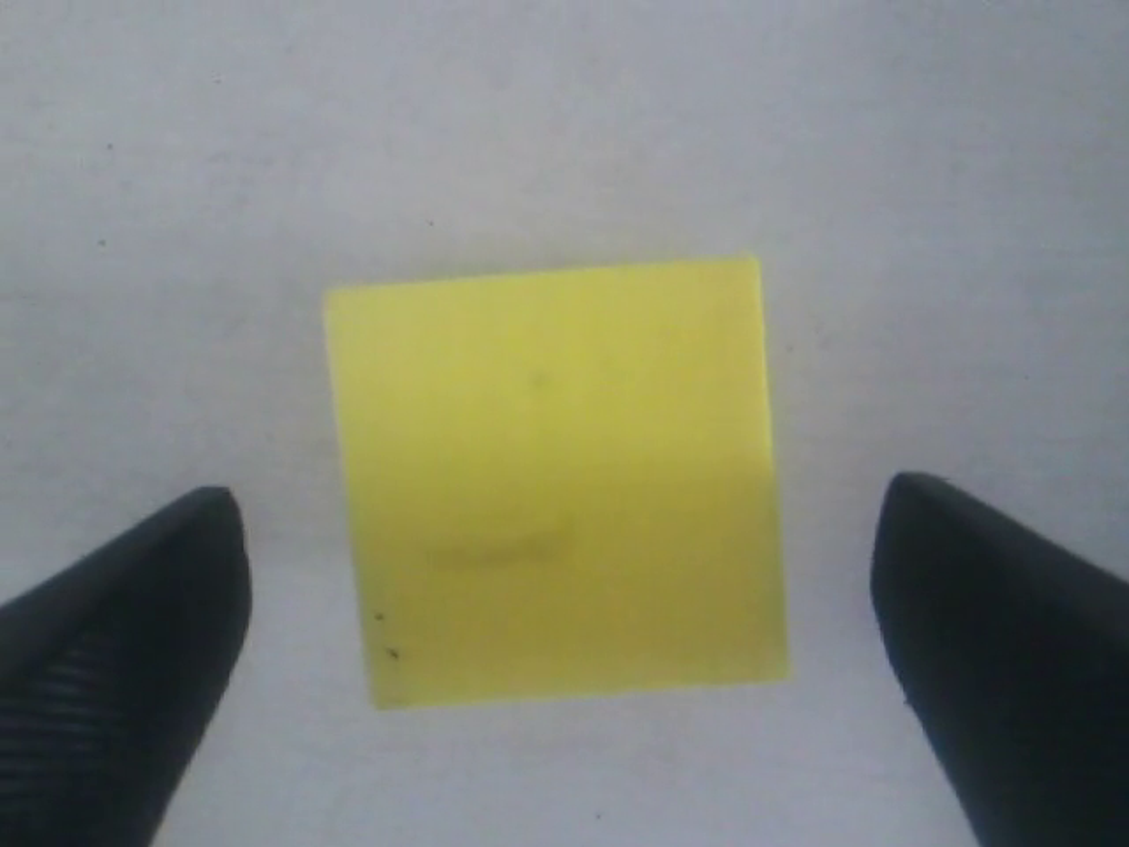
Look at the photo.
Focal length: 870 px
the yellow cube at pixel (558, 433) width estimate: 0.055 m
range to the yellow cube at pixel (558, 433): 0.111 m
